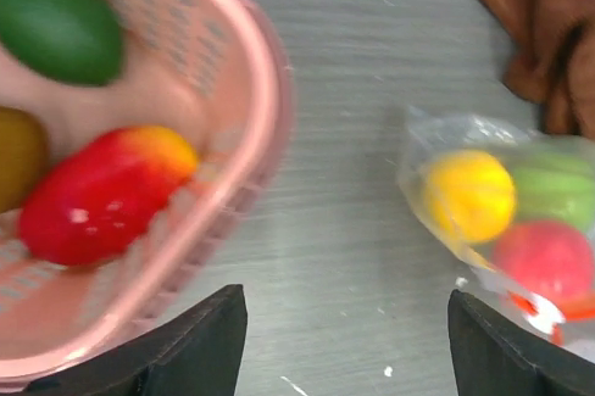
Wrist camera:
Q1. Which direction, left or right, would the yellow fruit at pixel (470, 188) travel in this view if relocated farther from the gripper on the same side?
A1. right

Q2. Rotating the picture 90 degrees counterclockwise, which would sit farther right, the green fruit at pixel (48, 15) or the yellow fruit at pixel (470, 188)?
A2. the yellow fruit

Q3. Would the test x > width / 2 evaluate to true for the yellow fruit at pixel (470, 188)?
A3. yes

Q4. With the gripper at the image centre, which of its sides is more likely to bump the green fruit at pixel (48, 15), left or right?
A4. left

Q5. If rows were numbered upward starting from the bottom edge, which of the green fruit at pixel (48, 15) or the yellow fruit at pixel (470, 188) would be in a lower-numbered row?
A5. the yellow fruit

Q6. Suppose a robot must pull the green fruit at pixel (48, 15), not push it, so it lines up with the image centre. Which side of the green fruit at pixel (48, 15) should the gripper hold, left or right?
A6. right

